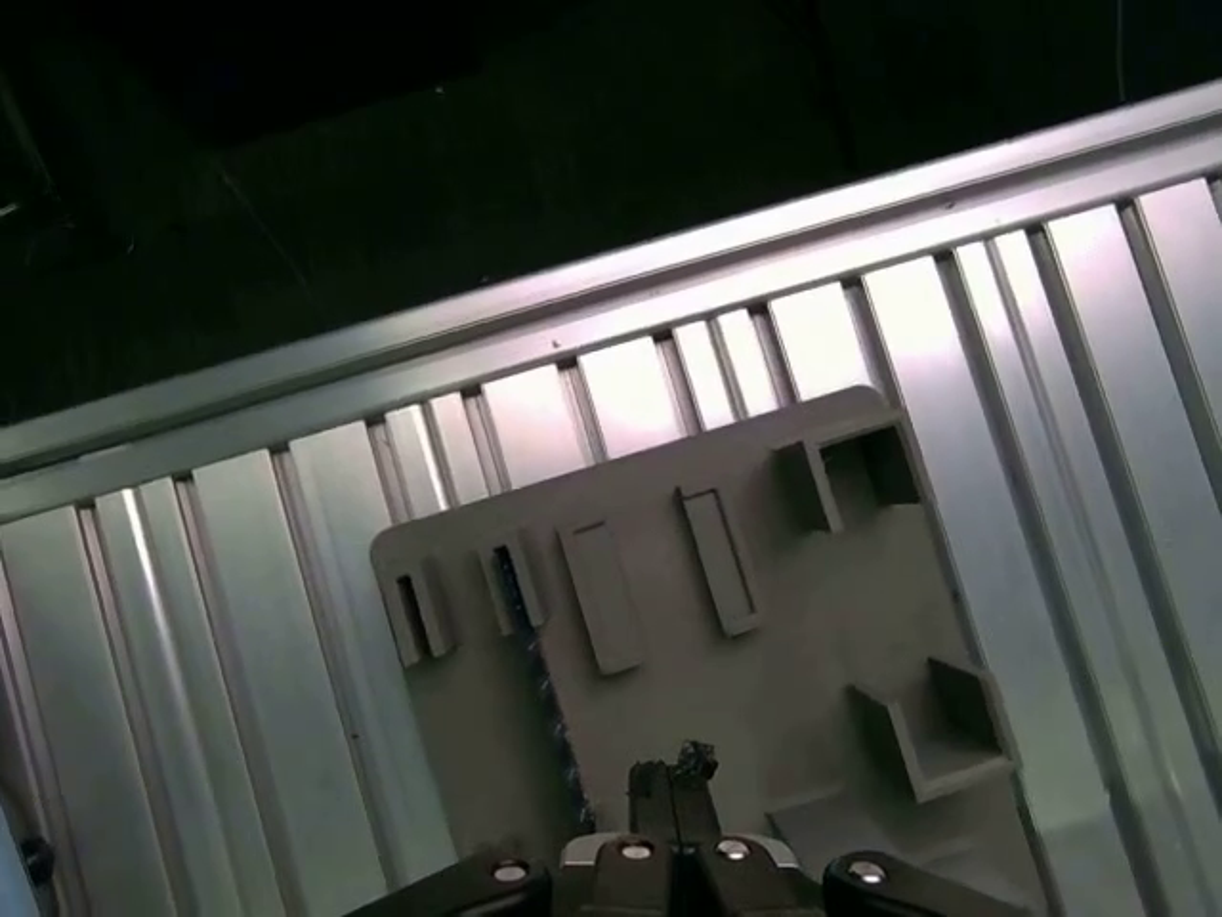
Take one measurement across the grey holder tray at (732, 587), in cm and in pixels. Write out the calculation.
True size ≈ 20.8 cm
Edge pixels: (444, 799), (965, 642)
Apparent size = sqrt((965 - 444)^2 + (799 - 642)^2) = 544 px
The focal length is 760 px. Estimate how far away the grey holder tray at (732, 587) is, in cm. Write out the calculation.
Depth = focal length * true size / apparent size = 760 * 20.8 / 544 = 29.1 cm
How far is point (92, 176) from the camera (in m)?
1.094
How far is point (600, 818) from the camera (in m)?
0.278
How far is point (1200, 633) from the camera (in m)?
0.298
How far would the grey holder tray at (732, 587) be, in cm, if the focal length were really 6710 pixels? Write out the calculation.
Depth = focal length * true size / apparent size = 6710 * 20.8 / 544 = 256.6 cm
